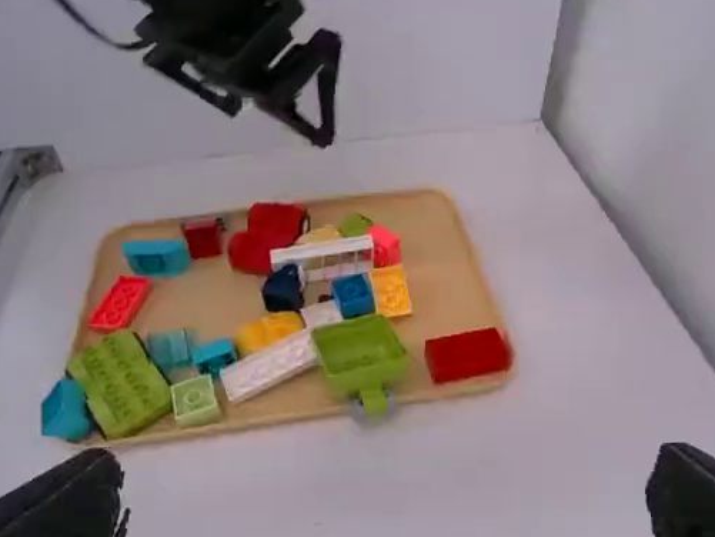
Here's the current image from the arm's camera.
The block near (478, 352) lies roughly 0.38 metres from the fingertips.
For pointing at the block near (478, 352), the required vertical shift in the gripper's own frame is down.
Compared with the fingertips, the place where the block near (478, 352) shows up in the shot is higher.
